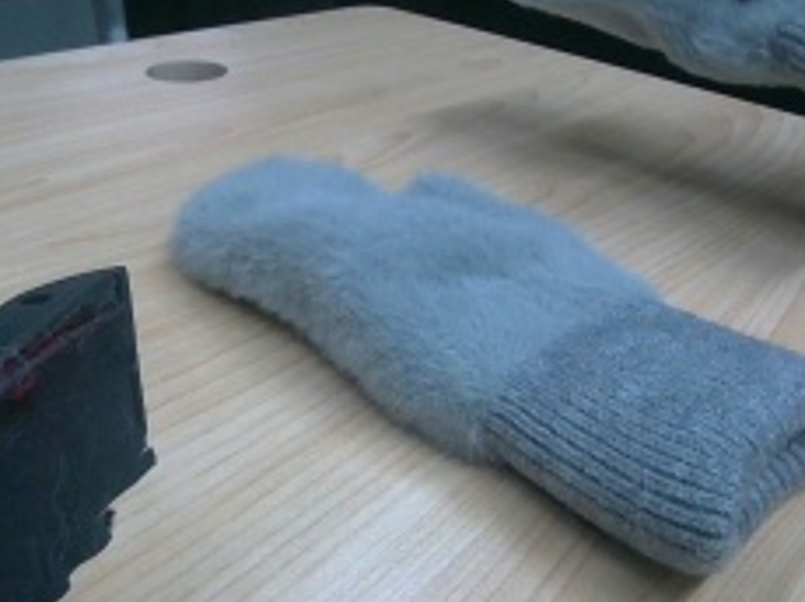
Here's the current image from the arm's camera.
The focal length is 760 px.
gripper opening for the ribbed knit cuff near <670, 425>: 0.06 m
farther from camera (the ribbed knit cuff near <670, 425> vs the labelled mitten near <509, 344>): the labelled mitten
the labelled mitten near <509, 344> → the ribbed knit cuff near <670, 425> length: 0.05 m
